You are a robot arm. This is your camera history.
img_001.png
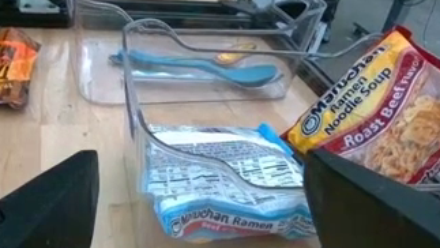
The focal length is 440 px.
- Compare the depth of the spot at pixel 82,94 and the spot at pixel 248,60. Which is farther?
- The spot at pixel 248,60
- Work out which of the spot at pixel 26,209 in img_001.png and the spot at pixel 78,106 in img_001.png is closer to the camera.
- The spot at pixel 26,209 in img_001.png
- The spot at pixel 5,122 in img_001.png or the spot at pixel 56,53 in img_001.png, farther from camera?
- The spot at pixel 56,53 in img_001.png
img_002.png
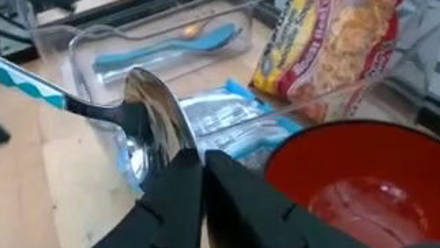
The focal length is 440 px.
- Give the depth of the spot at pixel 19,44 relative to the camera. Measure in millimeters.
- Approx. 575mm
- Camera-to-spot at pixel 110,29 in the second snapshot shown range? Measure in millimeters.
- Approx. 597mm
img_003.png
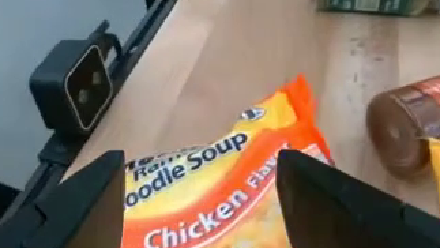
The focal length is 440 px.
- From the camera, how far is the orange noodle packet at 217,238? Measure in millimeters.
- Approx. 173mm
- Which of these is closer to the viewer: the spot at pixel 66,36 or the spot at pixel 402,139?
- The spot at pixel 402,139
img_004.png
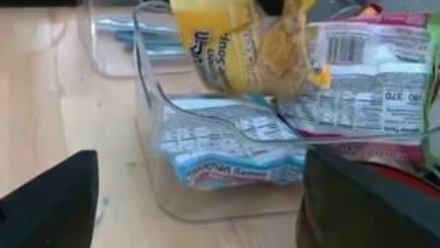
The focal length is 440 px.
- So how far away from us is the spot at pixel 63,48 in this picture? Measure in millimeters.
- Approx. 487mm
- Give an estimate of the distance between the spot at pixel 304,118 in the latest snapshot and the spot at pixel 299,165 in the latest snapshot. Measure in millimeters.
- Approx. 48mm
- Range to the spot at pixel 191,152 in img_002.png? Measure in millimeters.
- Approx. 105mm
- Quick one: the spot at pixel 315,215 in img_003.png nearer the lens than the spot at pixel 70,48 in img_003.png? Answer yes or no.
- Yes
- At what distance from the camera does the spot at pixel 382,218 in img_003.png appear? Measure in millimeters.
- Approx. 74mm
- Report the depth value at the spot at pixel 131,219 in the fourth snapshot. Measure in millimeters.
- Approx. 323mm
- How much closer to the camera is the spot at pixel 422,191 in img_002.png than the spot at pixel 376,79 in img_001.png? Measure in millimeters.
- 92mm
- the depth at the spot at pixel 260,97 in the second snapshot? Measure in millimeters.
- Approx. 430mm
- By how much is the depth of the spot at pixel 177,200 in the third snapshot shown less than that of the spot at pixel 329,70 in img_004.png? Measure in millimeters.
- 202mm
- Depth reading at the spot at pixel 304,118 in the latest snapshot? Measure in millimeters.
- Approx. 390mm
